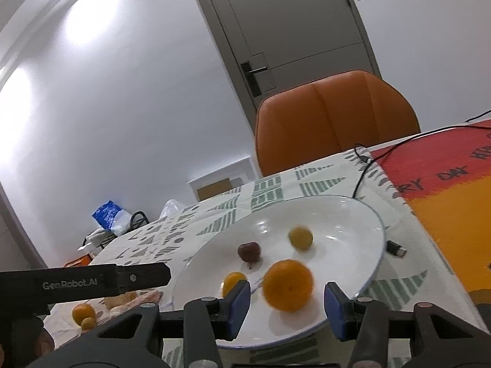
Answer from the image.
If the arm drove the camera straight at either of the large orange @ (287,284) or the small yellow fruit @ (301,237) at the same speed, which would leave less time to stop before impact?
the large orange

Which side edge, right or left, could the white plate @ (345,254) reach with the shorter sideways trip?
right

